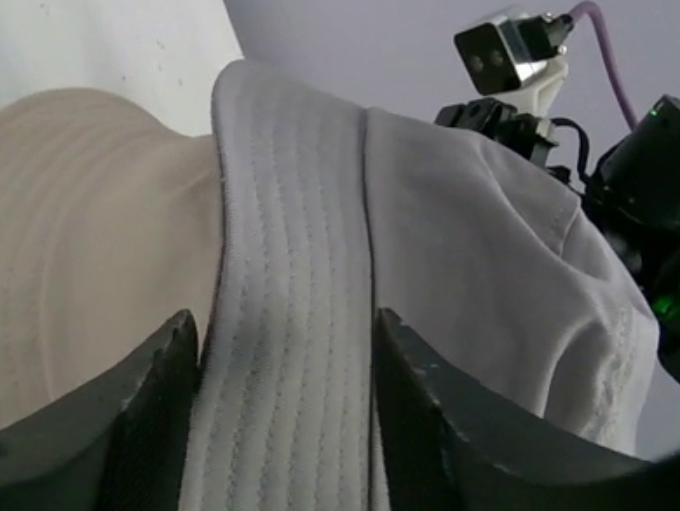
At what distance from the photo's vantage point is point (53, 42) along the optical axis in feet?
1.52

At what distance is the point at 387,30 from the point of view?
78.7cm

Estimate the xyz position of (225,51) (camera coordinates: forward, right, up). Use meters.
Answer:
(0.731, -0.125, 0.222)

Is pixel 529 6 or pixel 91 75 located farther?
pixel 529 6

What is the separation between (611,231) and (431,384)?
30.9 cm

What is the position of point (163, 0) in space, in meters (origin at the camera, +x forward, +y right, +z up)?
(0.632, -0.169, 0.243)

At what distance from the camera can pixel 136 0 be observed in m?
0.59

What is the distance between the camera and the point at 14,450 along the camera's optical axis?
0.07m

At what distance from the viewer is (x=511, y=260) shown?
0.597 ft

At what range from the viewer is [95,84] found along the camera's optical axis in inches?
19.49

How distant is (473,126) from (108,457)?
0.31m

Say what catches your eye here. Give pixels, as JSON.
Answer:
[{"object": "brim", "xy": [293, 342]}, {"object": "beige hat", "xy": [40, 255]}]

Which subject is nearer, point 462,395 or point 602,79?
point 462,395

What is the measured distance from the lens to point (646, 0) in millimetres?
707

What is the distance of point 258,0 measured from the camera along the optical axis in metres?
0.82

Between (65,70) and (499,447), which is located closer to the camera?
(499,447)

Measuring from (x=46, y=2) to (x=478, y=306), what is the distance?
1.401ft

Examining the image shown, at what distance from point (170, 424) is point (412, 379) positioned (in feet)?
0.14
